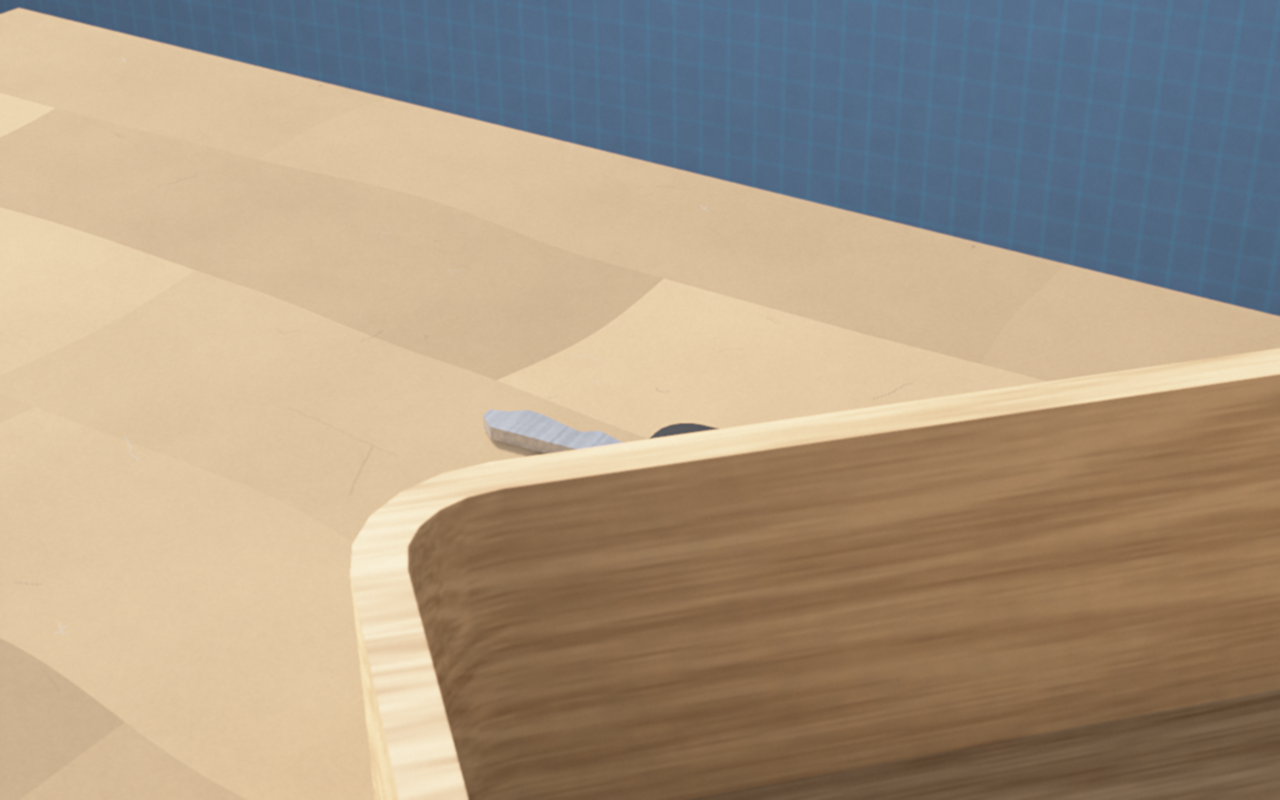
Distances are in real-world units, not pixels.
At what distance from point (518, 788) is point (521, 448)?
0.310ft

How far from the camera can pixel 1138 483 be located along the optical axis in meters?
0.226

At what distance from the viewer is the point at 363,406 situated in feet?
1.061

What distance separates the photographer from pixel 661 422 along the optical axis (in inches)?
12.50

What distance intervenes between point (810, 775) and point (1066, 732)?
0.113ft

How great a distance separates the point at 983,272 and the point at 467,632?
0.184 m

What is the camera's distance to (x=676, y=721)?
226 mm

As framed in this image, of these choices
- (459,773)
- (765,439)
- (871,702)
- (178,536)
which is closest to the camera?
(459,773)

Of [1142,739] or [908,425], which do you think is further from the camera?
[1142,739]

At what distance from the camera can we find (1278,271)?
2.358 meters

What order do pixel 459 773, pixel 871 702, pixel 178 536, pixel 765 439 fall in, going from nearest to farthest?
pixel 459 773
pixel 765 439
pixel 871 702
pixel 178 536

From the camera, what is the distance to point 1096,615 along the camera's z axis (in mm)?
234

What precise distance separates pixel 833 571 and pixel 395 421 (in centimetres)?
11.8

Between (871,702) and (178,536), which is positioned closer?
(871,702)

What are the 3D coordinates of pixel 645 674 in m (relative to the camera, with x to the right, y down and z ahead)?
(0.001, 0.032, 0.221)

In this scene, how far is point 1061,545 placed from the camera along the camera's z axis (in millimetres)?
227

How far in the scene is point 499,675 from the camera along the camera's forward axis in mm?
215

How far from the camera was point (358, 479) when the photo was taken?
0.303 metres

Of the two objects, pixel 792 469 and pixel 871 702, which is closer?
pixel 792 469

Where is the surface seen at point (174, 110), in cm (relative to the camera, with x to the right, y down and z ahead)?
(-11.0, -6.8, 44.7)

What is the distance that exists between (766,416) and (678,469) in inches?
4.41

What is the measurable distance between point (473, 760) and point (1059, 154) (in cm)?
231.1

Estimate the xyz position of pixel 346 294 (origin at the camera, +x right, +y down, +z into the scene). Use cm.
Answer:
(-5.6, -2.0, 36.1)
